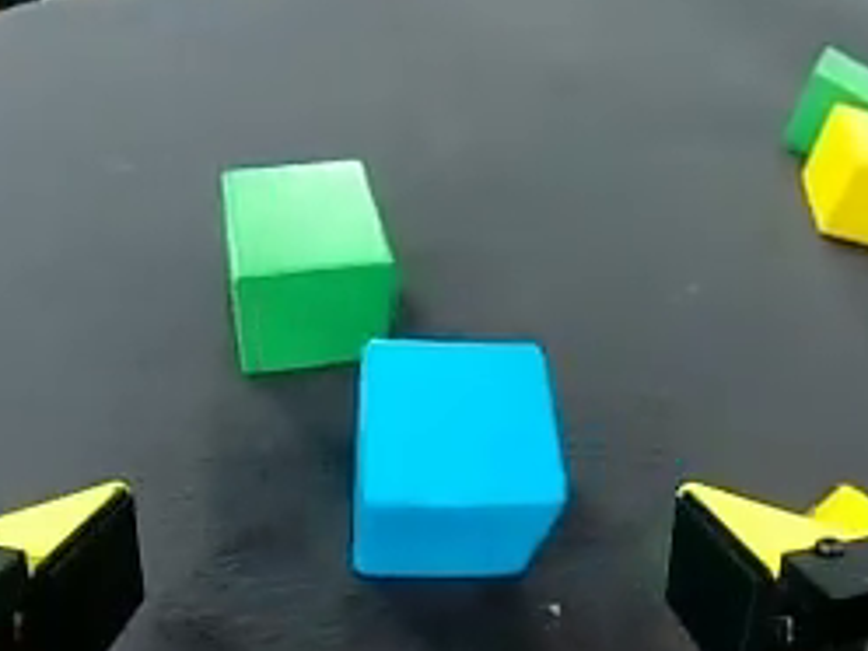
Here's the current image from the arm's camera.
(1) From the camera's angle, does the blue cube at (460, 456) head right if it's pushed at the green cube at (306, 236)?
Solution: no
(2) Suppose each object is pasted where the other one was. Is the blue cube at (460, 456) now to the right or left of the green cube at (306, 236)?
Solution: left
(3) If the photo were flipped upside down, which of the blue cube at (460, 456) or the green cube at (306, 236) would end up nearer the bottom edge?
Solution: the green cube
